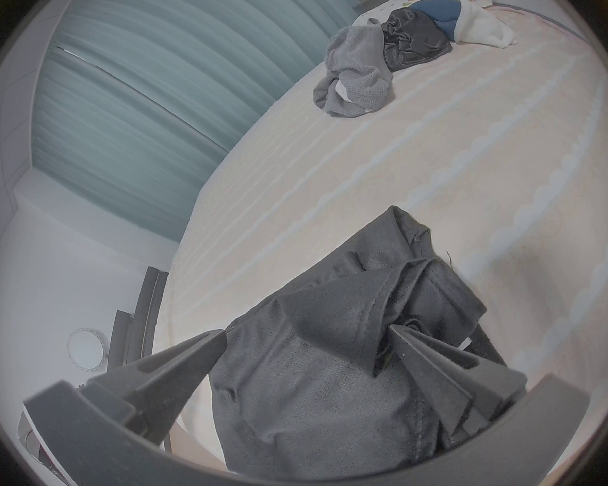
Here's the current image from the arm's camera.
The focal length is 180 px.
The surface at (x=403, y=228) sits 5.1 in from the camera.
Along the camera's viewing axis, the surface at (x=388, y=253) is 5.0 in out.
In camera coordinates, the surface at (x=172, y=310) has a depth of 20.7 in.
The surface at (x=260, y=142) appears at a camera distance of 23.6 in.
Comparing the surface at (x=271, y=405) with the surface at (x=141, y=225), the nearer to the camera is the surface at (x=271, y=405).
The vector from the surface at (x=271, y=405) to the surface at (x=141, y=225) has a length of 106.4 in.
